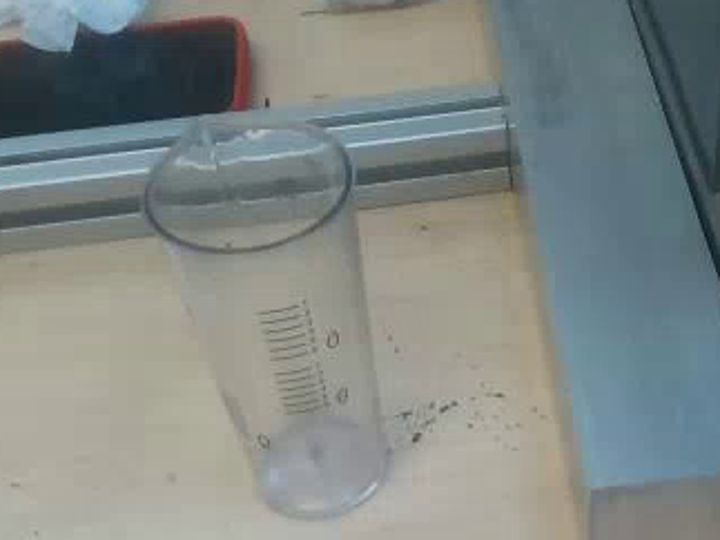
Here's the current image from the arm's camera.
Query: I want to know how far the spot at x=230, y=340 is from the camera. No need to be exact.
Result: 14 inches.
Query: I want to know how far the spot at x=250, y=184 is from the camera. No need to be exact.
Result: 14 inches.
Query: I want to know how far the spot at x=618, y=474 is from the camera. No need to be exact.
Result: 13 inches.
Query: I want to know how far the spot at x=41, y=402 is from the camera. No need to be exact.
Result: 18 inches.
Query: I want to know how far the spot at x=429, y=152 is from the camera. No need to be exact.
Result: 20 inches.
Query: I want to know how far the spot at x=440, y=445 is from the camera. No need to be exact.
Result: 16 inches.
